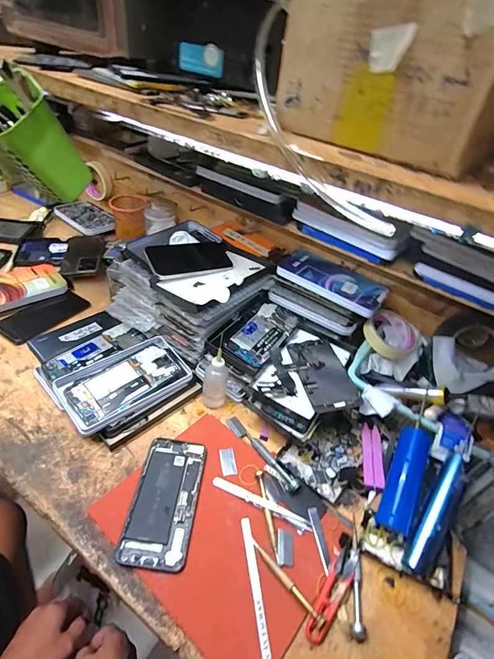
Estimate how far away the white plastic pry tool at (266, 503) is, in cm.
46.1
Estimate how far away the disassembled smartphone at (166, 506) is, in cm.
45.1
